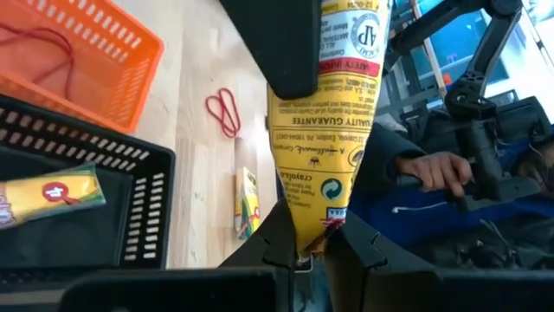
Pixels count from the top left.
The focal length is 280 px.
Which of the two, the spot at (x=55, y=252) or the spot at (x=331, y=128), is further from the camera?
spot at (x=55, y=252)
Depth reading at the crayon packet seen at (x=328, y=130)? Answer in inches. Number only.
2.7
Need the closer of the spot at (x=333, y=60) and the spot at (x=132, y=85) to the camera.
spot at (x=333, y=60)
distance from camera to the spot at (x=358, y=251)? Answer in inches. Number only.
2.6
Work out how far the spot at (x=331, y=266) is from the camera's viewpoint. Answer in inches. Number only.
3.4
